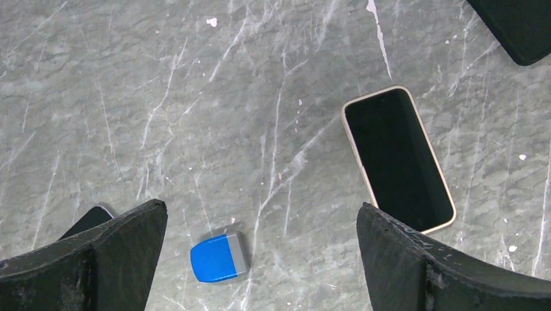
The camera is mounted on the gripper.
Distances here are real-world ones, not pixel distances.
As the crow flies, point [93, 220] to point [328, 231] is 247 mm.
The distance from the camera to point [50, 195] is 369 mm.
In this image, the depth of point [508, 187] is roughly 351 mm.
By my estimate, point [328, 231] is 352 mm from the camera.
The picture puts point [93, 220] at a depth of 356 mm.
